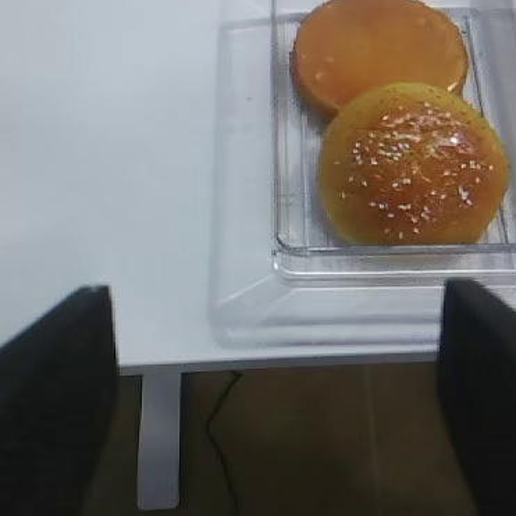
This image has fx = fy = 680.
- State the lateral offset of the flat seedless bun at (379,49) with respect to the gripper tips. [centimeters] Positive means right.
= +6
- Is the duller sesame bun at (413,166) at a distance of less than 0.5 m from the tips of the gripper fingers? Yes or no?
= Yes.
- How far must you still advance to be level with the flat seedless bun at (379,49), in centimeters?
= 28
